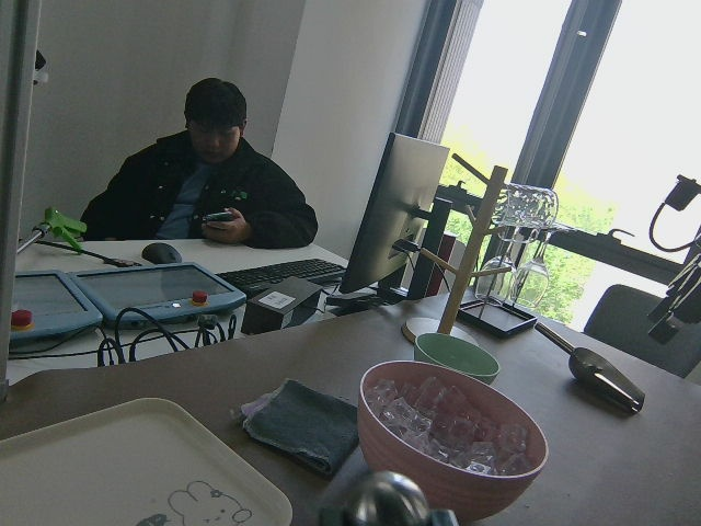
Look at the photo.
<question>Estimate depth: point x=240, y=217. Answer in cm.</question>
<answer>154.7 cm</answer>
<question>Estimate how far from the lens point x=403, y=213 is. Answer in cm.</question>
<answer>112.5 cm</answer>
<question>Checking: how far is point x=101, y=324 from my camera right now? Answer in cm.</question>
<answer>87.9 cm</answer>
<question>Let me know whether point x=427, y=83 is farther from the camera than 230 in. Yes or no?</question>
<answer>no</answer>
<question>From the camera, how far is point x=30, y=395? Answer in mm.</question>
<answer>518 mm</answer>
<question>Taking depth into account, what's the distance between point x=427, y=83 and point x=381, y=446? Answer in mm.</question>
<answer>2851 mm</answer>
